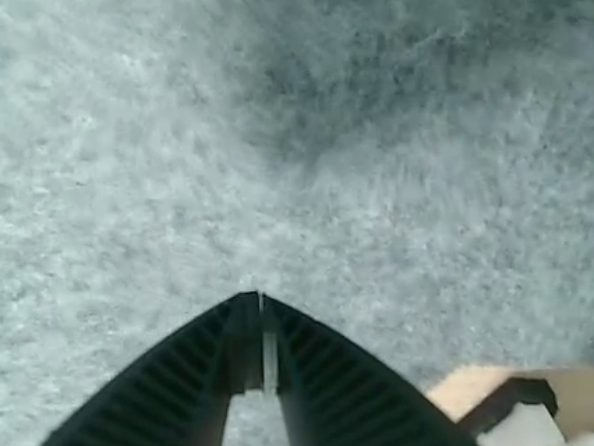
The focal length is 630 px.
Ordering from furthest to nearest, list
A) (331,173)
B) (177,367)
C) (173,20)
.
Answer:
(331,173), (173,20), (177,367)

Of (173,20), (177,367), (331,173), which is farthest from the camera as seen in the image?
(331,173)

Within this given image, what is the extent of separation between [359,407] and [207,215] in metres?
0.072

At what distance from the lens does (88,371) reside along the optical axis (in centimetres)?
17.7

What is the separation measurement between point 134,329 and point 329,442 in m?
0.093

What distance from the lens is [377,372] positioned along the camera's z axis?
4.16 inches

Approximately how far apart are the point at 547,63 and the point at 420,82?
0.030m

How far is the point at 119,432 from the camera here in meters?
0.092

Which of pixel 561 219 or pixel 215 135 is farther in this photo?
pixel 561 219

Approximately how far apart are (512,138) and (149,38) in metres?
0.088

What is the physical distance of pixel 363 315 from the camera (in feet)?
0.574

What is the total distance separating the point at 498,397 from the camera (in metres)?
0.204

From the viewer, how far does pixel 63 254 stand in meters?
0.157

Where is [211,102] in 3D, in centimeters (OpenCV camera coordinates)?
(-1.9, -2.7, 14.2)

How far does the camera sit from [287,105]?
0.144m

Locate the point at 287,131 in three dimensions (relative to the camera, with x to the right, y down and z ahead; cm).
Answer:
(-0.2, -2.1, 14.7)

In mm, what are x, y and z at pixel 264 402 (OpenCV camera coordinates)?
(-10, 54, 190)

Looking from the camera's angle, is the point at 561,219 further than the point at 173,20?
Yes

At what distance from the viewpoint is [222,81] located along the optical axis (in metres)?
0.139

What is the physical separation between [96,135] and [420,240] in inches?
3.31

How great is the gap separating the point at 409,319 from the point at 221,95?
0.268 feet

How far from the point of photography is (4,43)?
13.1cm

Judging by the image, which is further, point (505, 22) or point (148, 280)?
point (148, 280)
